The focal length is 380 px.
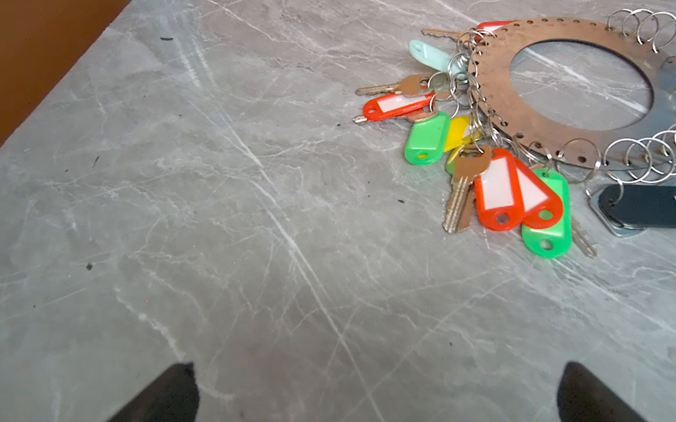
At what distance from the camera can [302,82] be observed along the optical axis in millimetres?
266

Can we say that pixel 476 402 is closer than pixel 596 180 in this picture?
Yes

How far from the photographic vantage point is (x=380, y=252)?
7.33 inches

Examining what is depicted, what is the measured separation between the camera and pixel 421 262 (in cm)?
18.0

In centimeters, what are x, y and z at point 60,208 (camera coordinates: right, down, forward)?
(-15.8, -0.3, 23.6)

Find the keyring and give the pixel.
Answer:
(573,29)

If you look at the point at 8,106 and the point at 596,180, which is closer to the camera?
the point at 596,180

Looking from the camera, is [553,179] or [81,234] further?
[81,234]

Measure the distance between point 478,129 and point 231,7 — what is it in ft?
0.836

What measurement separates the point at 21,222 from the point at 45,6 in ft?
0.663

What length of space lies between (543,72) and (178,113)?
25.2cm

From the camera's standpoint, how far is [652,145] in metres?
0.191

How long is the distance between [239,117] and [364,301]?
0.148 m

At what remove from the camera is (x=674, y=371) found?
138 millimetres

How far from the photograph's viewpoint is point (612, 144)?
0.640ft

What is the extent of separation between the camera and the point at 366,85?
0.255m

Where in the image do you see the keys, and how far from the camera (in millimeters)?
(498, 189), 184 millimeters

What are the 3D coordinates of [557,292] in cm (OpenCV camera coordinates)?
(9.7, 3.4, 16.1)

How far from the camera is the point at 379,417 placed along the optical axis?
15.0 centimetres
